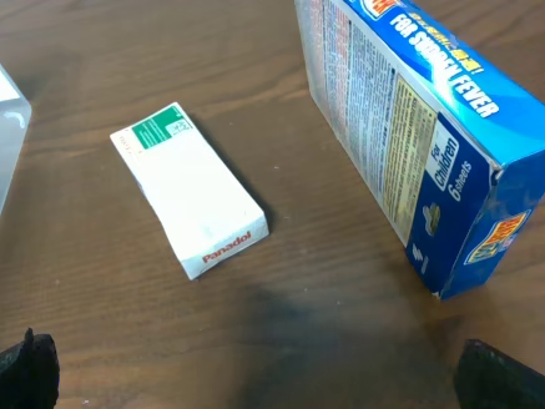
From the lens, the blue-and-white box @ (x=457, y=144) is about five inches away.
To reach the blue-and-white box, the hand has to go right.
